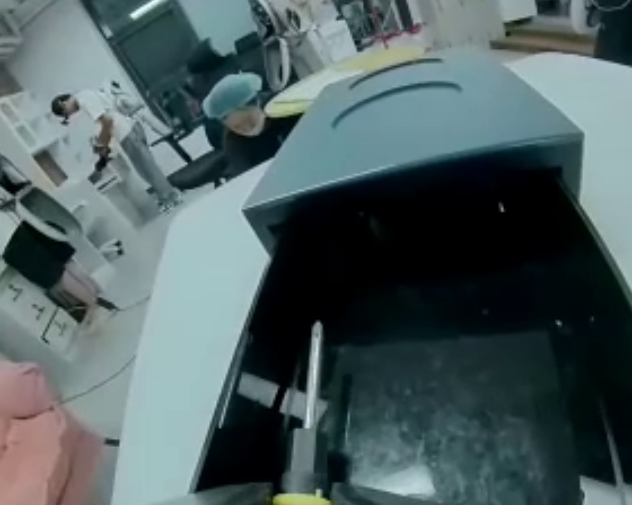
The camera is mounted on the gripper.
Need depth of point (x=186, y=25) from the camera. I need it in feet. No need to be exact. Leave out the unit.
12

What's the depth of point (x=25, y=161) in this frame? I need it in feet. No need to be exact. Leave out the unit.
9

How far is point (x=154, y=59) from me, looking through this camera? I need it in feet. No need to be exact. Leave out the unit.
13

Range to point (x=102, y=154)? I need it in feet. No need to be exact. Leave out the unit.
9

Of the open drawer at (x=490, y=415) and point (x=141, y=258), which lies nearer to the camera?
open drawer at (x=490, y=415)

For point (x=233, y=413) and point (x=371, y=118), whose distance to the camera is larger?
point (x=371, y=118)

